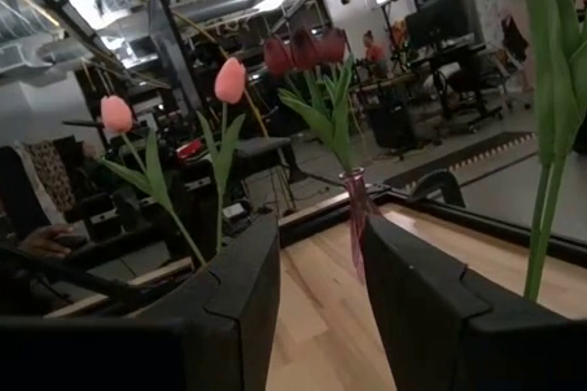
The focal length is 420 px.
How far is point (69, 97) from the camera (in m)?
4.924
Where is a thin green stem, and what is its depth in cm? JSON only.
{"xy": [547, 166], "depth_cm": 22.9}
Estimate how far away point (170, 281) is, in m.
0.737
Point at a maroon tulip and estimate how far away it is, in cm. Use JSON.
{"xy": [276, 52], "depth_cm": 49.1}
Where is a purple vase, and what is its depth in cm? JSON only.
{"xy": [360, 197], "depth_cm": 52.8}
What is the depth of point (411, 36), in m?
4.791
